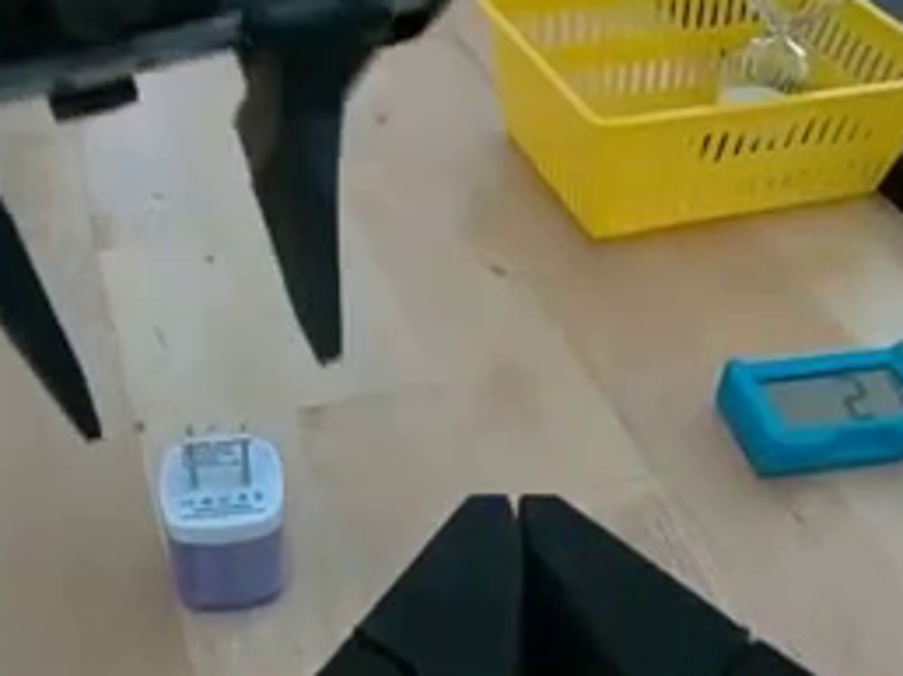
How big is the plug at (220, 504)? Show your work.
True size ≈ 4.4 cm
Edges: (218, 435), (225, 610)
Apparent size = √((225 - 218)² + (610 - 435)²) = 175 px
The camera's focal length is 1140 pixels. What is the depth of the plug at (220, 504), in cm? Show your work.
Distance = focal length × true size / apparent size = 1140 × 4.4 / 175 = 28.7 cm
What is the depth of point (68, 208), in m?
0.424
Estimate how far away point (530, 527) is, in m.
0.096
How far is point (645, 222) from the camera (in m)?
0.413
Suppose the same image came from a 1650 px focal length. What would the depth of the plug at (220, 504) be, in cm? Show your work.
Distance = focal length × true size / apparent size = 1650 × 4.4 / 175 = 41.5 cm
